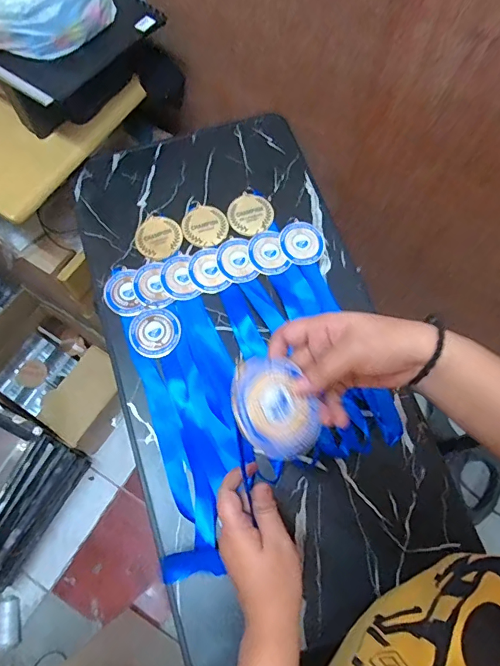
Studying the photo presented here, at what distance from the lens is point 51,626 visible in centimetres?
115.6

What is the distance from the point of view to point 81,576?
3.955 ft

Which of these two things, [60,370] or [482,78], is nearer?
[482,78]

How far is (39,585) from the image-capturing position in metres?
1.198

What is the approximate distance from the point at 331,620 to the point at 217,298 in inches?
17.75

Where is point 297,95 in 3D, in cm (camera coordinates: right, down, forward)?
(8.4, -42.0, 80.0)

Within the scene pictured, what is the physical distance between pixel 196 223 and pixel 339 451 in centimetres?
41.4

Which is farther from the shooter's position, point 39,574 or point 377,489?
point 39,574

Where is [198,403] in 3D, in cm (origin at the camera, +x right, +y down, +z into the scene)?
(-7.1, 9.8, 62.7)

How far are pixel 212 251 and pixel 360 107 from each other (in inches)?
13.61

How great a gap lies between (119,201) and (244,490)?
1.771 ft

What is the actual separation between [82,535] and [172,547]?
82.6cm

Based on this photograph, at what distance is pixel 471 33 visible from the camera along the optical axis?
564 millimetres

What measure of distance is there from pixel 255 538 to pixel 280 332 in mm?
176

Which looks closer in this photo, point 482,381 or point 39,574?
point 482,381

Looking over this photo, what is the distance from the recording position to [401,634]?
33.3 centimetres

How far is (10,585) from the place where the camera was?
3.836 ft

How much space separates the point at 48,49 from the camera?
0.638m

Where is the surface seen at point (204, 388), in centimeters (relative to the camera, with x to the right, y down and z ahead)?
(-6.4, 7.8, 63.5)

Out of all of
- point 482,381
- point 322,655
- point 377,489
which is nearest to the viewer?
point 482,381

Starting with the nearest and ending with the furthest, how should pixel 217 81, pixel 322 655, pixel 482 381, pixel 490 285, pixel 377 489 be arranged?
pixel 482 381 → pixel 322 655 → pixel 377 489 → pixel 217 81 → pixel 490 285

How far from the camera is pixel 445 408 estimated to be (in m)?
0.379

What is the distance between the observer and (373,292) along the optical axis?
110.5cm
